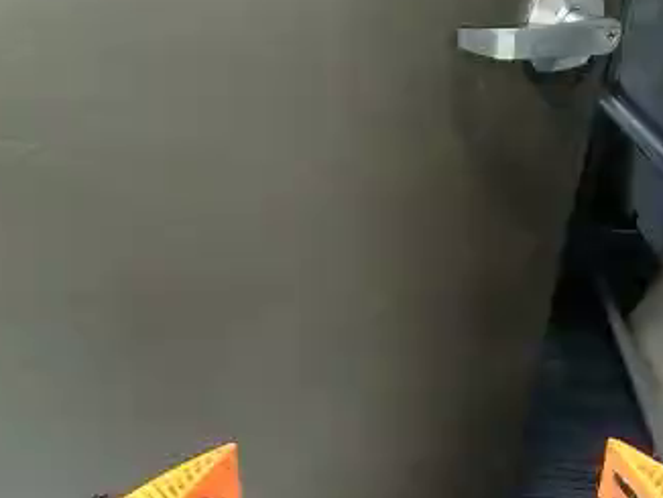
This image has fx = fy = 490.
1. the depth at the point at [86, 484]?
61.2cm
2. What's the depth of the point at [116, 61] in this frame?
43.9cm
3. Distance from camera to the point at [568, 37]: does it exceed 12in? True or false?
True
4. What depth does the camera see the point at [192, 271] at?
52.6cm
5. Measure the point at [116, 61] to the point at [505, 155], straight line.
37.2cm
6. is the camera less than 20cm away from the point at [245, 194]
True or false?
False
